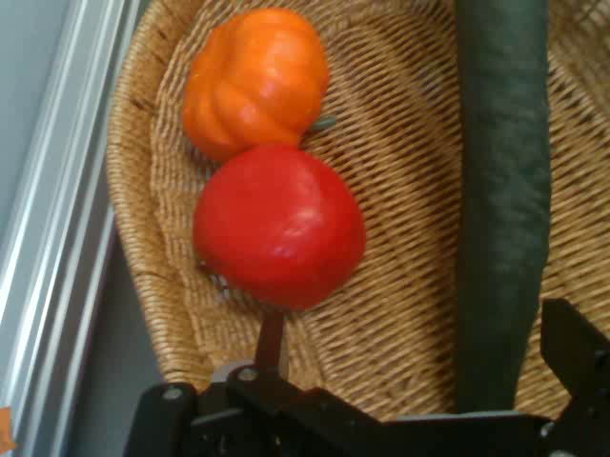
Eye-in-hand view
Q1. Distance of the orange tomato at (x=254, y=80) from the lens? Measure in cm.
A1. 26.8

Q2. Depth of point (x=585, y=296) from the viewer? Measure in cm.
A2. 25.4

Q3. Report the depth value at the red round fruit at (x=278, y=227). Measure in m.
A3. 0.245

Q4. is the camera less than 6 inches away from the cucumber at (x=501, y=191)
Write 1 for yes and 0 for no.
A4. 0

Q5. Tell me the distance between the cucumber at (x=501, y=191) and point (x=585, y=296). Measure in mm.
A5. 67

